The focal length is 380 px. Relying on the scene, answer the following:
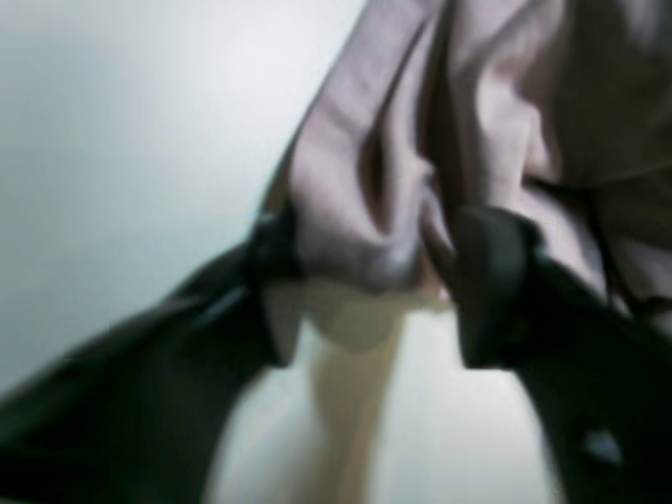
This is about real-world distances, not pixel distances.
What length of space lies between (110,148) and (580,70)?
0.541ft

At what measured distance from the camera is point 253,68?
0.11 meters

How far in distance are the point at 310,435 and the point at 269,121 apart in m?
0.10

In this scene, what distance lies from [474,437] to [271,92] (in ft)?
0.47

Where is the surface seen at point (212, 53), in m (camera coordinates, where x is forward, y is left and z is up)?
(0.110, 0.033, 0.055)

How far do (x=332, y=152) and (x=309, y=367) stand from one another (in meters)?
0.07

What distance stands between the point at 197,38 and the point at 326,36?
39 mm

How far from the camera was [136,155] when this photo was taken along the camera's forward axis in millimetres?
103

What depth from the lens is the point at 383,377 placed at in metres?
0.13

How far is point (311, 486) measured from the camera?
0.12m

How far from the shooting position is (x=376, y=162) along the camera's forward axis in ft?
0.41

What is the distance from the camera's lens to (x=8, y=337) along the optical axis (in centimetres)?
9.5

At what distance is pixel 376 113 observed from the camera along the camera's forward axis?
0.404ft

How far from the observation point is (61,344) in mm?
97

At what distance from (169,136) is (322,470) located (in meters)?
0.11

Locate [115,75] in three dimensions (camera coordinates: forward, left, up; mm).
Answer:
(102, 54, 44)

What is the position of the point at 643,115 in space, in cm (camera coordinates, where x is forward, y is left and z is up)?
(14.1, -12.6, 5.7)

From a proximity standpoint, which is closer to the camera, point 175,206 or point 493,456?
point 175,206

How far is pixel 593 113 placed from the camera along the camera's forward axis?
148mm

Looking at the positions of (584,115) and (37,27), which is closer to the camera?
(37,27)
